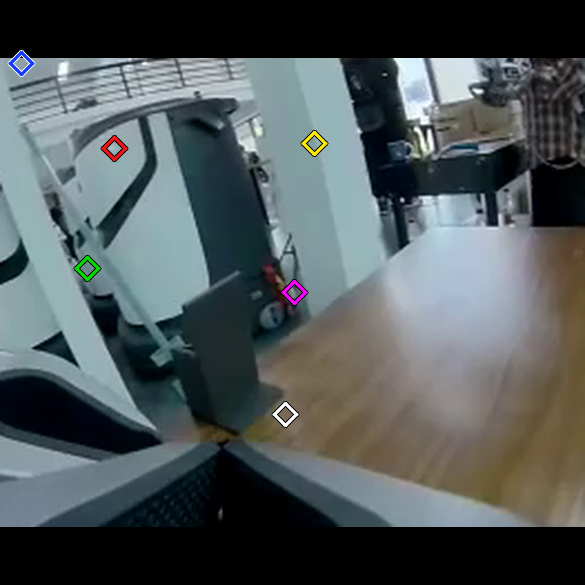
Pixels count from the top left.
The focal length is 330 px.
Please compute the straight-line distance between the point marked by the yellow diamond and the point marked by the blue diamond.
6.59 m
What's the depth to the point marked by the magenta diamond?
1.65 m
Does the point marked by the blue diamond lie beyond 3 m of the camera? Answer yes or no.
yes
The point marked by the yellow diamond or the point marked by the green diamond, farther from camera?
the point marked by the green diamond
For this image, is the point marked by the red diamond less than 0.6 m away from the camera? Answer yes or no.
no
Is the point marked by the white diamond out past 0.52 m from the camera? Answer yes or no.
no
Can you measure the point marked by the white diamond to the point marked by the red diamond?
1.14 m
